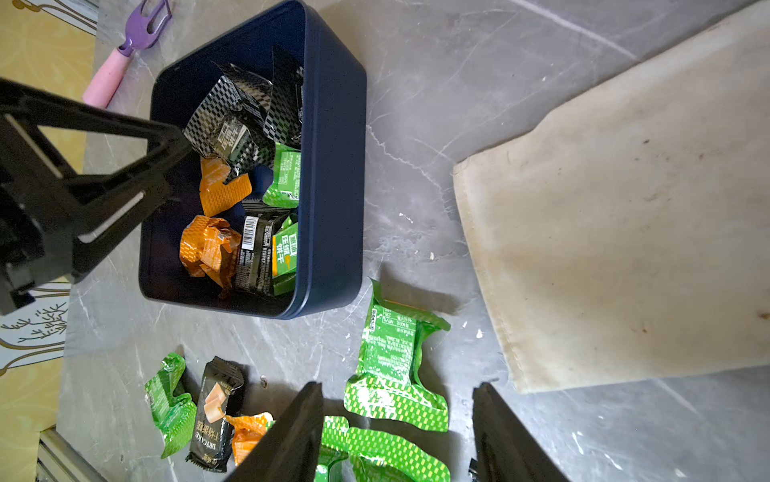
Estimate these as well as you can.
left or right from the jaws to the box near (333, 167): left
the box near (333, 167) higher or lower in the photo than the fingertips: higher
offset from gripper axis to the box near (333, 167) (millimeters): left: 40, up: 51
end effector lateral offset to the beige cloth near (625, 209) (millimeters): right: 111
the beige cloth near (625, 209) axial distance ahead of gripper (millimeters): 62
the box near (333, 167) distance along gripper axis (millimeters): 113
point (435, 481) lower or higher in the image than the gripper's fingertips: lower
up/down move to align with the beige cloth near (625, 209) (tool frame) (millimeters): up: 43
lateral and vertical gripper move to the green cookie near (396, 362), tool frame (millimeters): right: 1, down: 48
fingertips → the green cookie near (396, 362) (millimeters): 74
